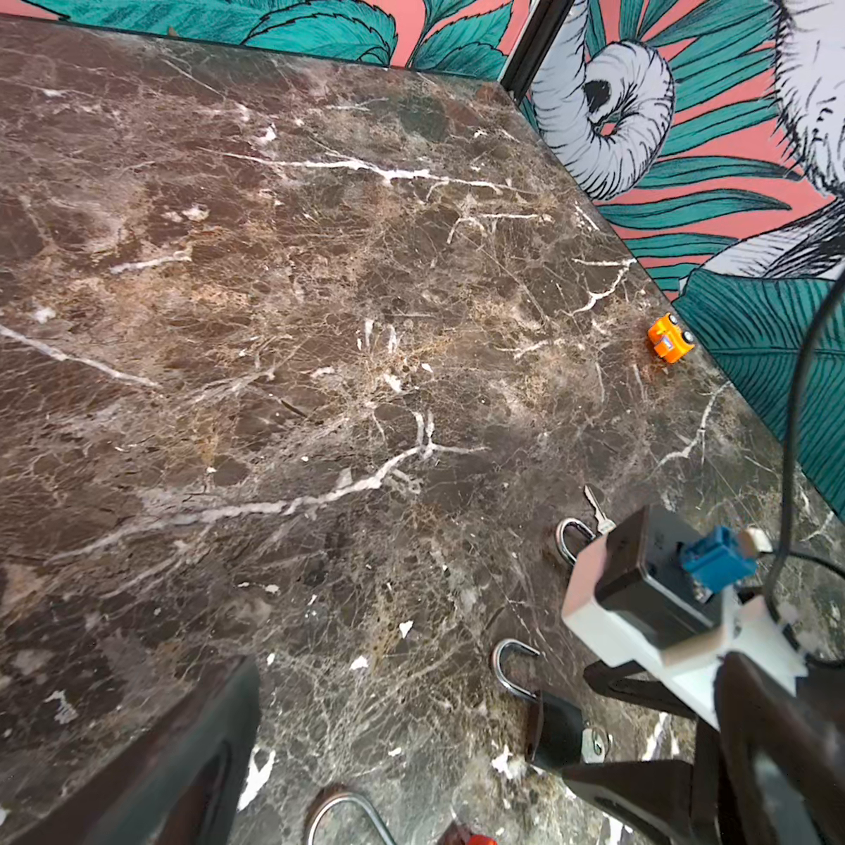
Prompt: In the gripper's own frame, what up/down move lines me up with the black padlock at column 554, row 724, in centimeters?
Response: It's 16.5 centimeters down.

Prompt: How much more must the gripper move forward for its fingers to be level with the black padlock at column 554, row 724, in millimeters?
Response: 92 millimeters from the fingertips.

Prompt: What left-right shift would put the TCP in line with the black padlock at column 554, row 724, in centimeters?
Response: It's 4.1 centimeters right.

